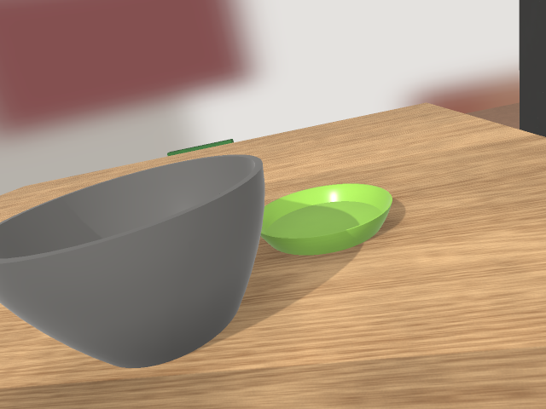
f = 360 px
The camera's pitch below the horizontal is 18 degrees.
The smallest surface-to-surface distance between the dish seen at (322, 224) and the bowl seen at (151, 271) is 2 cm.
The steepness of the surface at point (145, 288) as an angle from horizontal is 71 degrees.
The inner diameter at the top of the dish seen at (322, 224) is 10 cm.
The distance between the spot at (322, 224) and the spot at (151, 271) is 17 cm.
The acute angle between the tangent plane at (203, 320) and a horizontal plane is 61 degrees.
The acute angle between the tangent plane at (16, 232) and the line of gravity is 7 degrees.
